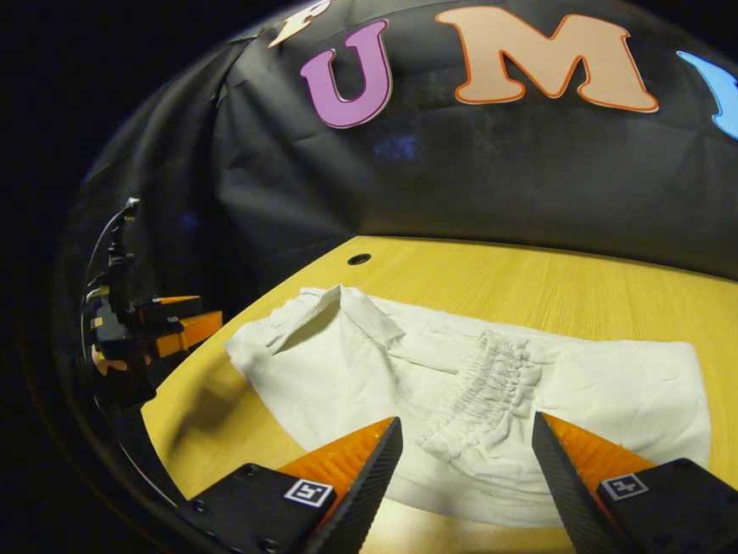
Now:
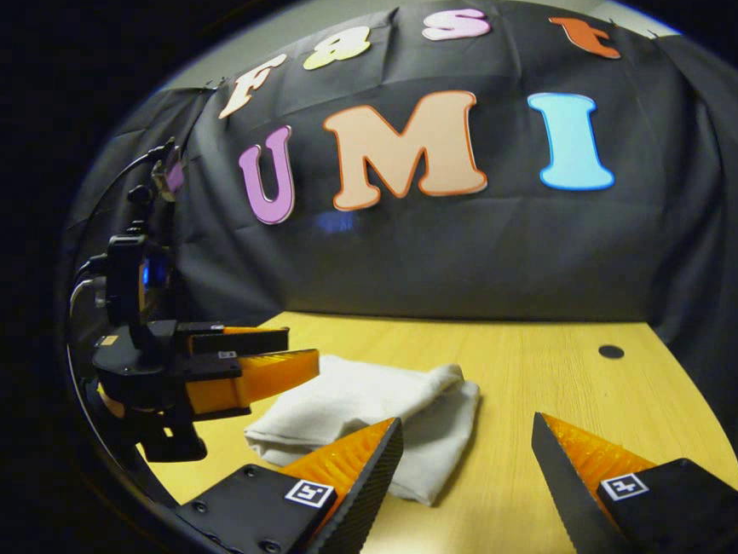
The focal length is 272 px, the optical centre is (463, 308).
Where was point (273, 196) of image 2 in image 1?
[354, 95]
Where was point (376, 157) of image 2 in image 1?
[517, 53]
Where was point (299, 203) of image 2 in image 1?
[398, 98]
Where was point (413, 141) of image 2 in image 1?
[566, 47]
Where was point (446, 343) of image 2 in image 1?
[612, 287]
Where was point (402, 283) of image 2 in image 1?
[545, 204]
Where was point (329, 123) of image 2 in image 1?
[443, 16]
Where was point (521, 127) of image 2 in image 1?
[681, 70]
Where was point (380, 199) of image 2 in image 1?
[524, 97]
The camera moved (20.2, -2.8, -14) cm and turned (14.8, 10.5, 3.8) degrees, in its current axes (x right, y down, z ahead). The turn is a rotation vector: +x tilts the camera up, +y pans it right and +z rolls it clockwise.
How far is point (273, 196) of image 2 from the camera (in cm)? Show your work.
In image 1: (354, 95)
Lens distortion: too large to triangulate
Depth by eye ≈ 55.6 cm
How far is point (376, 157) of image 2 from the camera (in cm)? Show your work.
In image 1: (517, 53)
Lens distortion: too large to triangulate
Depth by eye ≈ 50.7 cm
